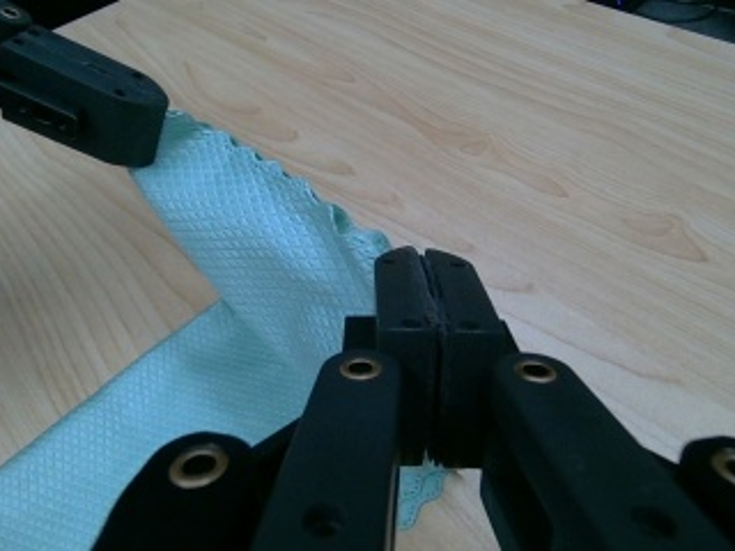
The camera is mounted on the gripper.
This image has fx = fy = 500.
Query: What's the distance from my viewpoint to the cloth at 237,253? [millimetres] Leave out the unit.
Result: 150
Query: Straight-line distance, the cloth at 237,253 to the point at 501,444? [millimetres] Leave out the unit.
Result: 103
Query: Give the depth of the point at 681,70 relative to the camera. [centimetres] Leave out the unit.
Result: 29.7
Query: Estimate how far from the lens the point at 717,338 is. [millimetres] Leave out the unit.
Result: 191
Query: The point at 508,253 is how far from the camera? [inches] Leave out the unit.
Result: 9.0
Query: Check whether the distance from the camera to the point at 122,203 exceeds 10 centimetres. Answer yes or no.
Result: yes
